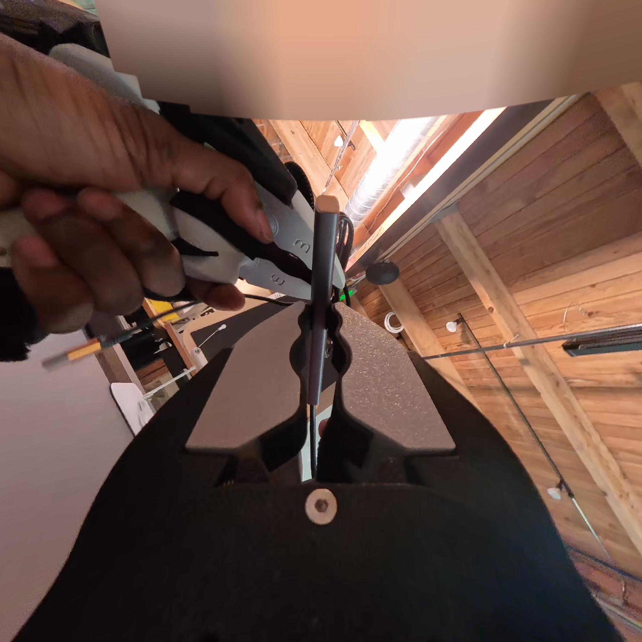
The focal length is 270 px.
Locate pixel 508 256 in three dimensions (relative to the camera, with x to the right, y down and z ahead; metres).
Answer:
(1.717, -0.592, 2.463)

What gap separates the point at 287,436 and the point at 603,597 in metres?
5.410

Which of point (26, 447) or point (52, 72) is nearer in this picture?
point (52, 72)

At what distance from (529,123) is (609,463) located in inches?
118.80

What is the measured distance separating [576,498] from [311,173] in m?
5.148

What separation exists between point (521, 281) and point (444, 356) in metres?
1.056

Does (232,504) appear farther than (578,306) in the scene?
No

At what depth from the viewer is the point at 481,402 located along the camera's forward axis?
3.611 meters

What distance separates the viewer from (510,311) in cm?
255.3

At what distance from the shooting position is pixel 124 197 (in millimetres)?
102

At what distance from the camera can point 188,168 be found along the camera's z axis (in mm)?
100

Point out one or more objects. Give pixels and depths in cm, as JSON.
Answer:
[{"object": "slim dark grey hub", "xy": [324, 236], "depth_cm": 10.8}]

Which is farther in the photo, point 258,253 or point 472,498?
point 258,253

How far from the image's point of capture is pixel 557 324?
240.4 cm

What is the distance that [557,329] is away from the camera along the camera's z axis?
242.2cm

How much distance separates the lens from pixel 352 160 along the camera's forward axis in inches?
135.08

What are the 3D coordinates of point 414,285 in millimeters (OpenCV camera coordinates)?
(1251, -477, 3605)

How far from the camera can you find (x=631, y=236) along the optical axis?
178.2 centimetres
